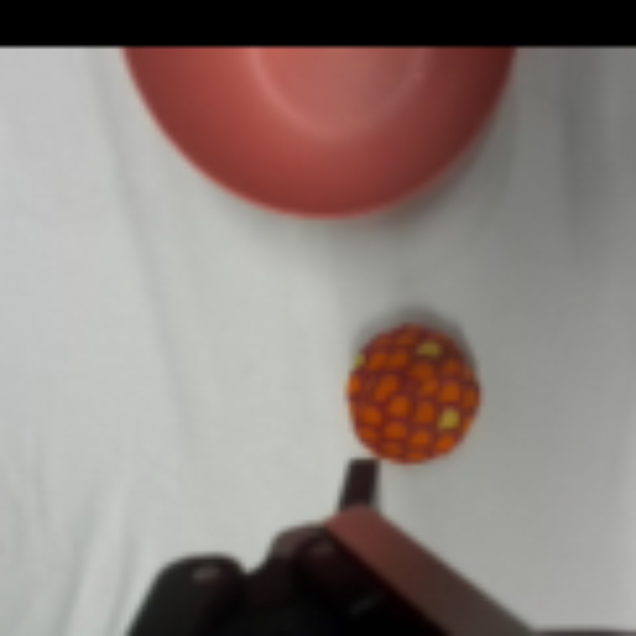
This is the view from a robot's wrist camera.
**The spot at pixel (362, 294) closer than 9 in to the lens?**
no

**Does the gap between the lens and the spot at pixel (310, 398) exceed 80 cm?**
no

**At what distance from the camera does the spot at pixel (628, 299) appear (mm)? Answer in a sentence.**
The spot at pixel (628, 299) lies at roughly 331 mm from the camera.

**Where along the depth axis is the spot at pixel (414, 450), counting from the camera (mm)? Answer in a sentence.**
The depth of the spot at pixel (414, 450) is 327 mm.

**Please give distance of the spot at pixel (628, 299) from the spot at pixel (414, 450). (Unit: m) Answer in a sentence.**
The segment joining the spot at pixel (628, 299) and the spot at pixel (414, 450) has a length of 0.146 m.

